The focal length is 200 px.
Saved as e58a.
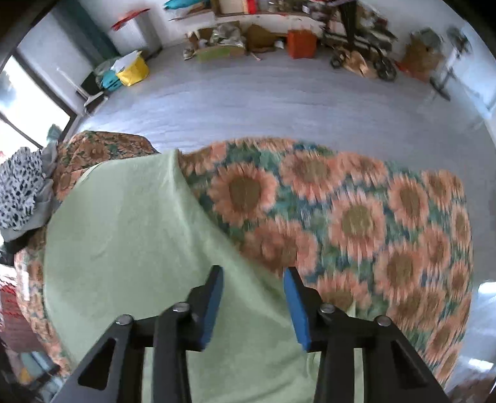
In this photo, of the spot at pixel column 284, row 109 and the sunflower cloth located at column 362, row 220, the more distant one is the spot at pixel column 284, row 109.
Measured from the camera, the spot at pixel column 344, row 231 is 21.3 cm away.
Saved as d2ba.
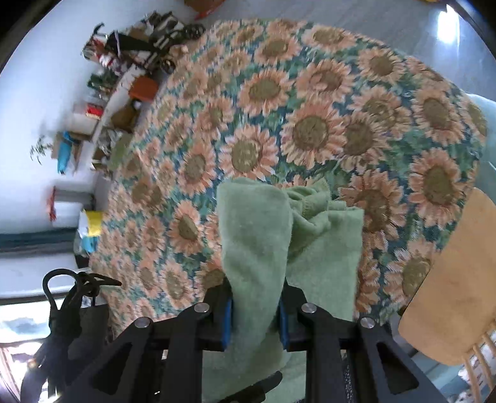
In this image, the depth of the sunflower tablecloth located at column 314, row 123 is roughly 20.7 cm.
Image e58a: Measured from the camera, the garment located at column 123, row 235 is 21.2 cm away.
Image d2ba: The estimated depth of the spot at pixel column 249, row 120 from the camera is 24.9 cm.
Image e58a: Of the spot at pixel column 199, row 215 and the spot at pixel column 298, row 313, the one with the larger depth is the spot at pixel column 199, row 215.
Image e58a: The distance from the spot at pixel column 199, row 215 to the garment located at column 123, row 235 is 10.7 cm.
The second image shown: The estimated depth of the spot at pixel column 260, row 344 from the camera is 8.1 cm.
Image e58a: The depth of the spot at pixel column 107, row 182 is 24.4 cm.
